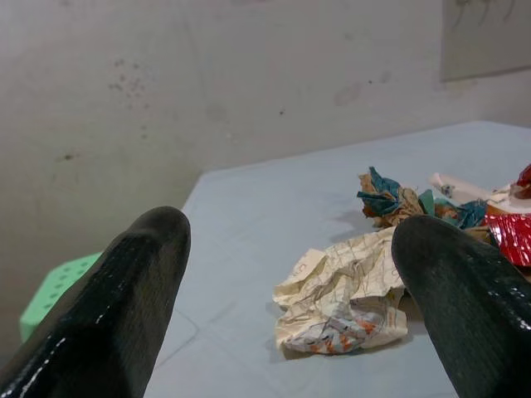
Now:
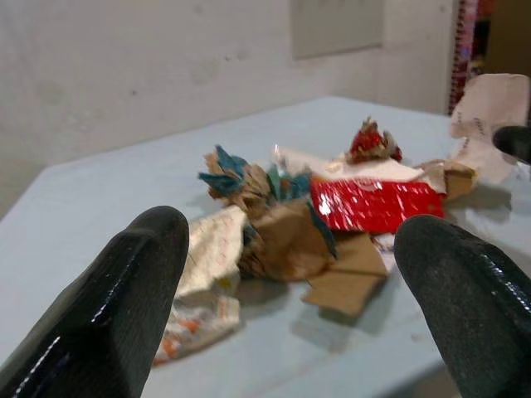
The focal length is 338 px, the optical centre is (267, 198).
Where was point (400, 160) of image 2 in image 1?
out of view
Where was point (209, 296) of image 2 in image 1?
[380, 304]
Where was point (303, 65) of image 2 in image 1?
[451, 87]
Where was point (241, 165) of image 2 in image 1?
[395, 187]
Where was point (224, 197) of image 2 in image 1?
[377, 217]
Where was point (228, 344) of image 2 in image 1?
[397, 352]
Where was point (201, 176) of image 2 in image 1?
[359, 194]
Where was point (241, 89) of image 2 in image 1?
[381, 112]
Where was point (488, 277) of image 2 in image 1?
on the gripper
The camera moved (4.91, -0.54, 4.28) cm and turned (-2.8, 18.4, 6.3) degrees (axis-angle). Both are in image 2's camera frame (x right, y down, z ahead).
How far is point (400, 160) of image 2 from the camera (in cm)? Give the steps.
Same point in image 1: out of view, so can't triangulate
Estimated depth ≈ 45.0 cm
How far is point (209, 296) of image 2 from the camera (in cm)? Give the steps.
Same point in image 1: (380, 304)
Lens distortion: small
Corrected for the turn = (380, 304) rotated by (2.8, -18.4, -6.3) degrees = (276, 274)
Disparity in x = 276 - 209 = 67 px
Pixels from centre = 276 - 267 = 9 px
Depth = (focal length × move right - pixels from centre × move ahead) / disparity = (338 × 4.91 - 9 × 4.28) / 67 = (1659.58 - 38.52) / 67 = 1621.06 / 67 = 24.2 cm
